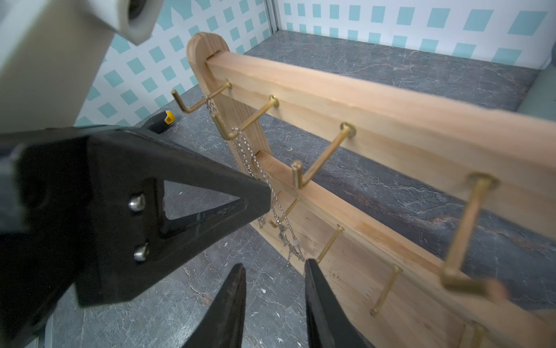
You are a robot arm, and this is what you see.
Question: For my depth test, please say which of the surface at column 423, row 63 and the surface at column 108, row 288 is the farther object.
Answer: The surface at column 423, row 63

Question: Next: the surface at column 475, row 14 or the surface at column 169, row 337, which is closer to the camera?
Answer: The surface at column 169, row 337

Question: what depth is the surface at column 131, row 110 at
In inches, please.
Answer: About 21.0 inches

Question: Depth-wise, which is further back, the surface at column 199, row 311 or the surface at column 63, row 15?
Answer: The surface at column 199, row 311

